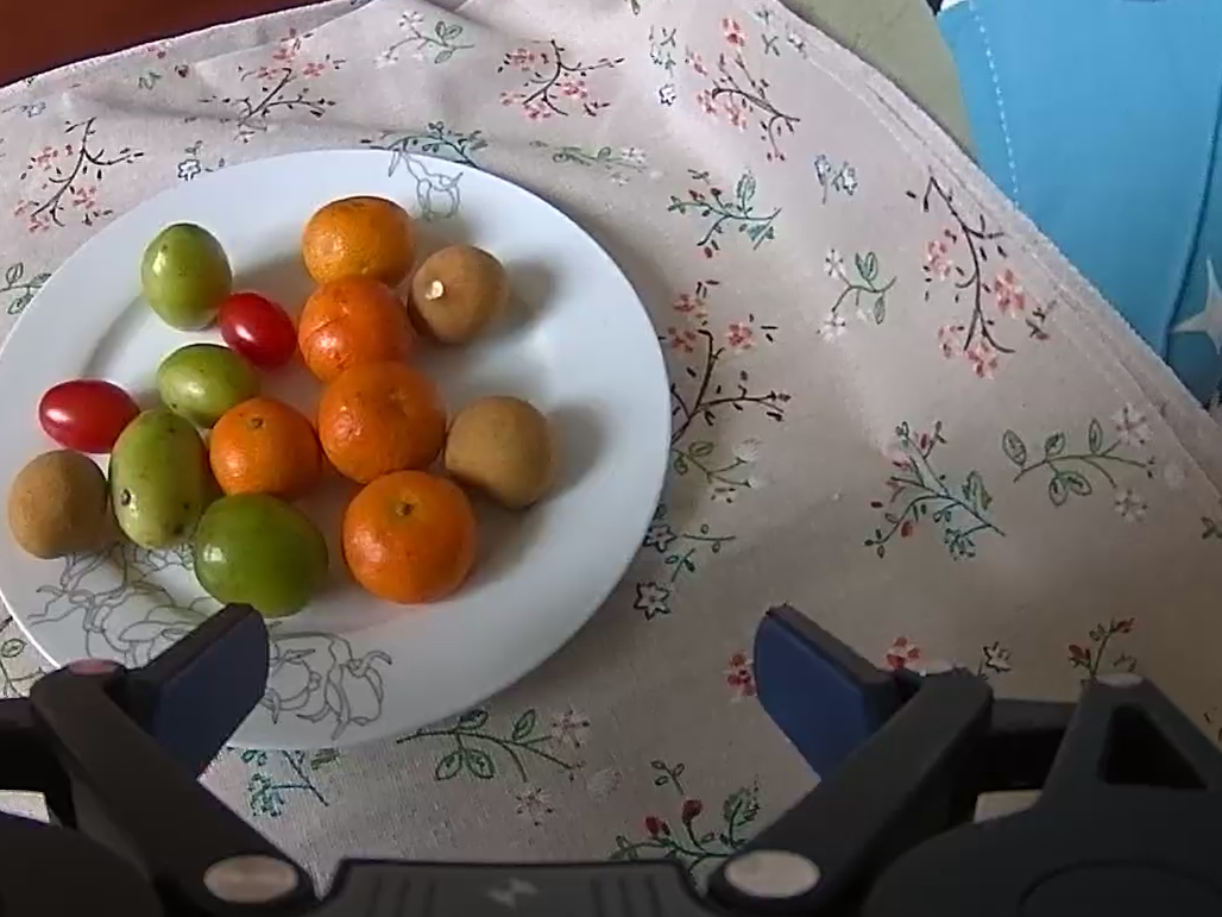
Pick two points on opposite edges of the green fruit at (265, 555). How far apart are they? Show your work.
True size ≈ 3.3 cm
Endpoints: (196, 532), (326, 575)
Size in pixels = √((326 - 196)² + (575 - 532)²) = 137 px
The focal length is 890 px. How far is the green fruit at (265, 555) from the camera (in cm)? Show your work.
Distance from the camera = focal length × true size / size in pixels = 890 × 3.3 / 137 = 21.4 cm
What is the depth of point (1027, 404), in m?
0.199
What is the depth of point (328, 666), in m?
0.202
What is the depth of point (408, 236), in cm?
26.3
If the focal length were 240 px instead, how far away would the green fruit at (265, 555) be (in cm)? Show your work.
Distance from the camera = focal length × true size / size in pixels = 240 × 3.3 / 137 = 5.8 cm
